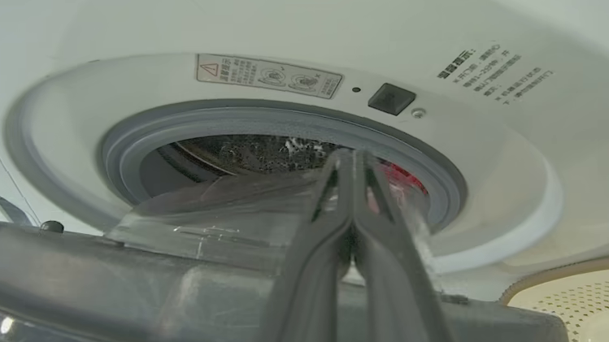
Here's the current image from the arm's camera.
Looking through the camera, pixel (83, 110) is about 291 mm away.
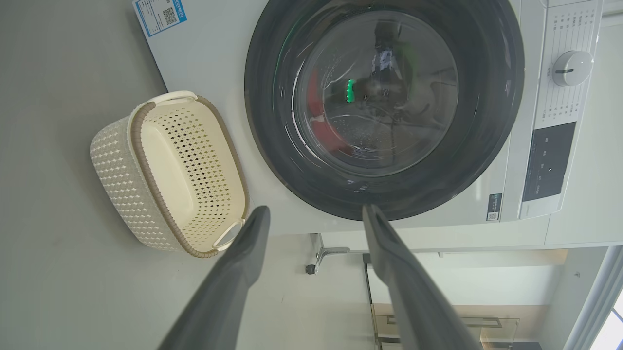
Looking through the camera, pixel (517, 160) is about 378 mm away.
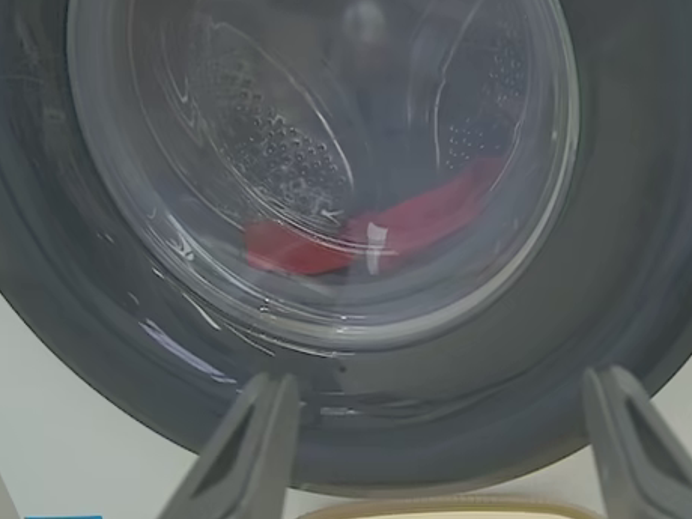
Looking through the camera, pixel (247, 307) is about 487 mm away.
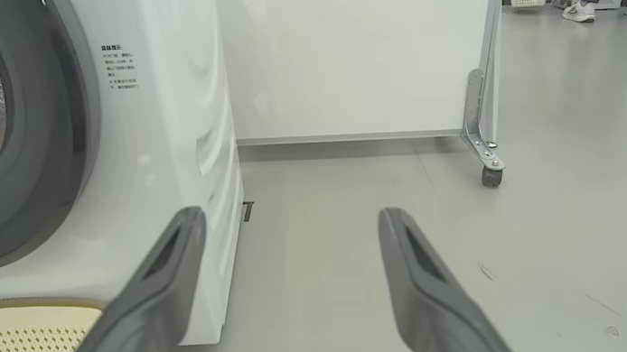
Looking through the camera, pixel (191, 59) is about 584 mm away.
